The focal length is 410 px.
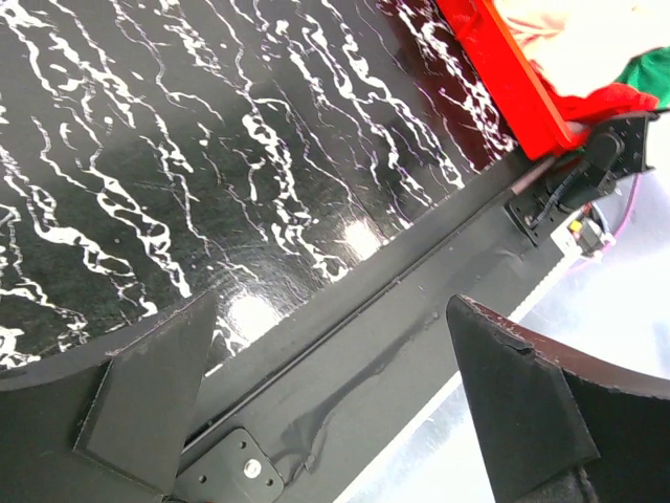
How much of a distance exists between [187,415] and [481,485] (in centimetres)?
41.5

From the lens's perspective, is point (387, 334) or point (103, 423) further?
point (387, 334)

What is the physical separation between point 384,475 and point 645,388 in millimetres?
377

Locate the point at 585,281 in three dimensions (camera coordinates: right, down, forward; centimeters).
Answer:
(34.1, 3.6, 55.4)

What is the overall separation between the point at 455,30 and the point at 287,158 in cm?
34.0

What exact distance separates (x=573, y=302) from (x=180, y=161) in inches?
20.14

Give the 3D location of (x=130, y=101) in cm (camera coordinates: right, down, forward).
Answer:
(-20.6, -15.4, 40.5)

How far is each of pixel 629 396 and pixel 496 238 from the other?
1.583 ft

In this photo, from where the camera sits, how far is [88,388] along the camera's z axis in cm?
7.3

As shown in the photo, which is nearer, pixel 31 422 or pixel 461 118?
pixel 31 422

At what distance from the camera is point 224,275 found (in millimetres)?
393

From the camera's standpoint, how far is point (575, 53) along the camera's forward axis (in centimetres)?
53.8

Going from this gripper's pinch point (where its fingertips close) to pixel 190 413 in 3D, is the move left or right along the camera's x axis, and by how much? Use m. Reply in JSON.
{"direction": "left", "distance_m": 0.044}

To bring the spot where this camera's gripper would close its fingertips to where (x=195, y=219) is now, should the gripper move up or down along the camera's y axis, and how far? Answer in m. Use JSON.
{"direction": "up", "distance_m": 0.054}

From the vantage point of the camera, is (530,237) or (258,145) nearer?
(258,145)

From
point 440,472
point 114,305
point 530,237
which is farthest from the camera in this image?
point 530,237

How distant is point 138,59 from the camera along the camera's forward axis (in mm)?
419

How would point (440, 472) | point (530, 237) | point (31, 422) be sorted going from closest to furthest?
point (31, 422)
point (440, 472)
point (530, 237)

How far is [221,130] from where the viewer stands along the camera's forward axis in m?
0.43

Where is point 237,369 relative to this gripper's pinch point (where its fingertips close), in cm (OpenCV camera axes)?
(-9.0, 8.6, 22.8)

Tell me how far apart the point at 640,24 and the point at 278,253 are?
56.4 cm

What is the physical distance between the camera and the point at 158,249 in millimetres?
378

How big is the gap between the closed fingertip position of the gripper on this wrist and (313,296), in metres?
0.27

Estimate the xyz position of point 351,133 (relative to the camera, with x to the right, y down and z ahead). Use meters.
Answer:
(0.017, -0.145, 0.485)

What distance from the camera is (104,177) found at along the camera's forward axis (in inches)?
14.88

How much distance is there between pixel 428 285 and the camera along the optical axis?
1.526 feet

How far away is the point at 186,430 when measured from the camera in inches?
4.88
